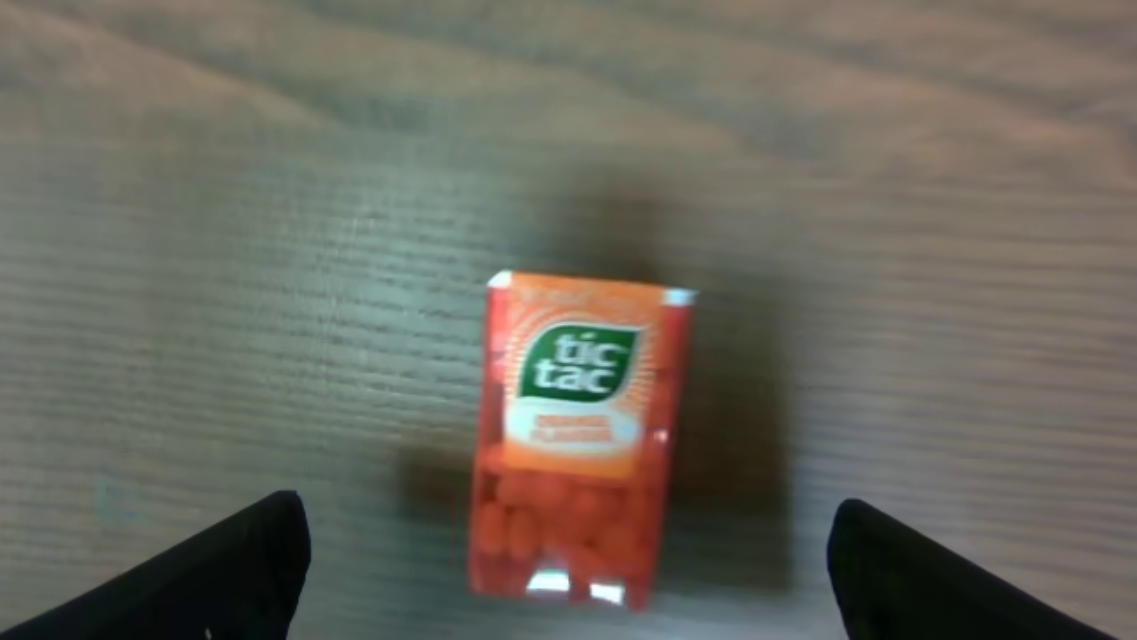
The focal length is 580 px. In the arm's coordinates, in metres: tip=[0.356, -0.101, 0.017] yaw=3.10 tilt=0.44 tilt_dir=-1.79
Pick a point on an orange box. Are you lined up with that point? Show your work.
Orange box: at (580, 454)
Going straight down, the gripper lands at: (556, 516)
Error right in the picture ≈ 0.003 m
Error up in the picture ≈ 0.012 m
Picture right, in the arm's axes = (cos(yaw), sin(yaw)) = (cos(3.10), sin(3.10)) = (-0.999, 0.042)
Picture up, in the arm's axes = (-sin(yaw), cos(yaw)) = (-0.042, -0.999)
Move = error right × picture right + error up × picture up = 0.003 × (-0.999, 0.042) + 0.012 × (-0.042, -0.999) = (-0.004, -0.012) m
Target = tip + move = (0.356, -0.101) + (-0.004, -0.012) = (0.352, -0.113) m
Length of the move = √((-0.004)² + (-0.012)²) = 0.013 m
Lined up (within 0.02 m)? 0.013 < 0.02, so yes
